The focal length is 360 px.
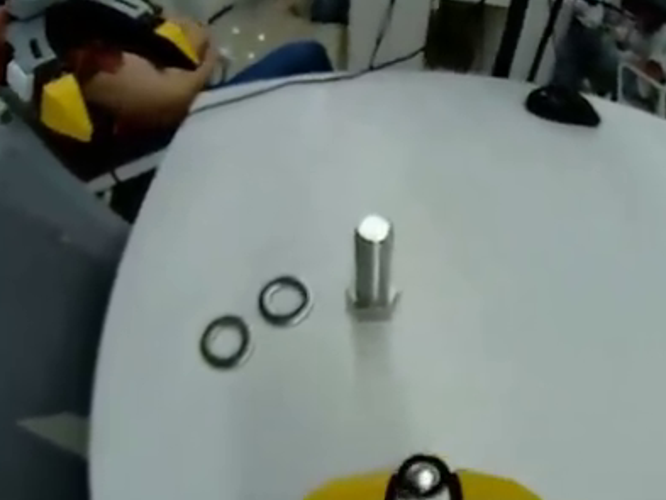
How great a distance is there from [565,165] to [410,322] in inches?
9.79

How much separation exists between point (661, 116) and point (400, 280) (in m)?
1.913

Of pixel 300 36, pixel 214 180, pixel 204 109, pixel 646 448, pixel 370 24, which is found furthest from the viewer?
pixel 300 36

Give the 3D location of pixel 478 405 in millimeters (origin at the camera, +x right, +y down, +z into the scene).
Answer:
(79, 85, 172)

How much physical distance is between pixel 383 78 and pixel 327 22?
330.5 centimetres

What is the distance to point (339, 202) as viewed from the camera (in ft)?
0.923

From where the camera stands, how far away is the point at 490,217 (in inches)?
10.25

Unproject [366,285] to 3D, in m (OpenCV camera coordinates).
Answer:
(0.019, 0.020, 0.197)

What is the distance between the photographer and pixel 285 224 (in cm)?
27.2

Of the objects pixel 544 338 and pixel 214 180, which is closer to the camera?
pixel 544 338

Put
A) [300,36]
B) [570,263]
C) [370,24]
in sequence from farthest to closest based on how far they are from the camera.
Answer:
[300,36]
[370,24]
[570,263]

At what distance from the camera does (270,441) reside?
0.567ft

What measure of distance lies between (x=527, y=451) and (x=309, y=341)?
142 mm

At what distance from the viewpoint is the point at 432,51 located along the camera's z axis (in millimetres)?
1681

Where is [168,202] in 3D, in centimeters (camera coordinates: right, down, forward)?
(-15.3, -4.9, 30.9)

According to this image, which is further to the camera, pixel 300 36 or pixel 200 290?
pixel 300 36

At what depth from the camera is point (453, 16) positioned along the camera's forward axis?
4.964ft

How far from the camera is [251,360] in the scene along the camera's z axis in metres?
0.205

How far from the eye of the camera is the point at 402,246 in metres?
0.247

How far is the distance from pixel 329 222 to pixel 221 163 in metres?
0.142

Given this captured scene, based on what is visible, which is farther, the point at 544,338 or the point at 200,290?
the point at 200,290

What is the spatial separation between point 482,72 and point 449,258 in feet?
6.161

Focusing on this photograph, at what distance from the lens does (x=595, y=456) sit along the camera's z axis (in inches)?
5.47
